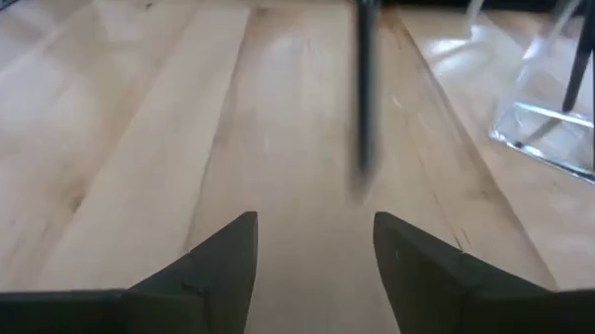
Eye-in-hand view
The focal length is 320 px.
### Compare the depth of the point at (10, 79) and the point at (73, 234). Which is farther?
the point at (10, 79)

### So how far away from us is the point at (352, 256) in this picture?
~12.2 cm

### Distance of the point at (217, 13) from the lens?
~28.0 cm

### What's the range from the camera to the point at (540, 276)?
~12.2 cm

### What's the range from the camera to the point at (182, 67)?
~21.0 cm

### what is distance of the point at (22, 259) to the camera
~11.0 cm

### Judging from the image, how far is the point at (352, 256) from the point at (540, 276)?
~7.2 cm

